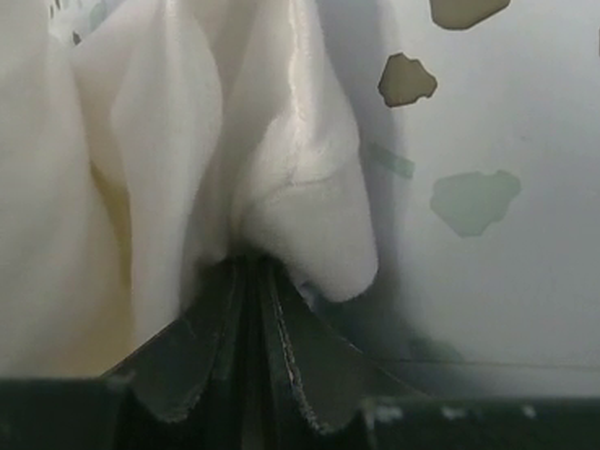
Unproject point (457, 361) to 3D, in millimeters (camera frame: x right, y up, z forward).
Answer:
(26, -22, 108)

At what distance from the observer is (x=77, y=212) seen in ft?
0.417

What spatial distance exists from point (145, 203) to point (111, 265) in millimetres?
17

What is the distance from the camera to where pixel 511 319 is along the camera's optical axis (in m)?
0.096

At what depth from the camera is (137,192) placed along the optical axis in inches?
5.27

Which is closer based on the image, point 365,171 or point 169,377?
point 169,377

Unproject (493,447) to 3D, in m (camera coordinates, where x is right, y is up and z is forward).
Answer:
(0.010, -0.011, 0.033)

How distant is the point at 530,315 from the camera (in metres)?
0.093

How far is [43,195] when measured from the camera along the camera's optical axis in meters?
0.118

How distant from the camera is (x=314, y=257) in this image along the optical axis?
0.393 feet

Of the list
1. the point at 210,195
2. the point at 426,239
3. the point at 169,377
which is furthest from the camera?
the point at 210,195

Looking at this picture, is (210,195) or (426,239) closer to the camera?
(426,239)

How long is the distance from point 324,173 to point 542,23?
45 millimetres

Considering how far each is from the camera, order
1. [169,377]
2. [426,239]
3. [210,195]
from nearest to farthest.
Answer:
[169,377]
[426,239]
[210,195]

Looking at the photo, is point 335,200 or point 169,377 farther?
point 335,200

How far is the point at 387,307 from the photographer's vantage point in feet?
0.393

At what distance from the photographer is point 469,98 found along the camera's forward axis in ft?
0.300

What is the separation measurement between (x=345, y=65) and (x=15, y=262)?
69 mm

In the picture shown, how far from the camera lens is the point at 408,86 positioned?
3.96 inches

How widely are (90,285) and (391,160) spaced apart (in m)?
0.067

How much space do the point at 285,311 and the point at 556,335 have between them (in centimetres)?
4.2

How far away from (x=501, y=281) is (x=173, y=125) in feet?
0.217

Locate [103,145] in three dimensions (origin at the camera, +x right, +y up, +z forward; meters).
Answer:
(-0.045, 0.018, 0.144)
